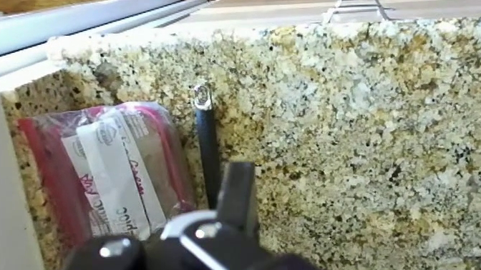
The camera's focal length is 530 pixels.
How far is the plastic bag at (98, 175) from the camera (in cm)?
58.6
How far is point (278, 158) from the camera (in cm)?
65.2
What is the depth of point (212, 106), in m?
0.631
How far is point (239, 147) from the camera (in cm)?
65.2
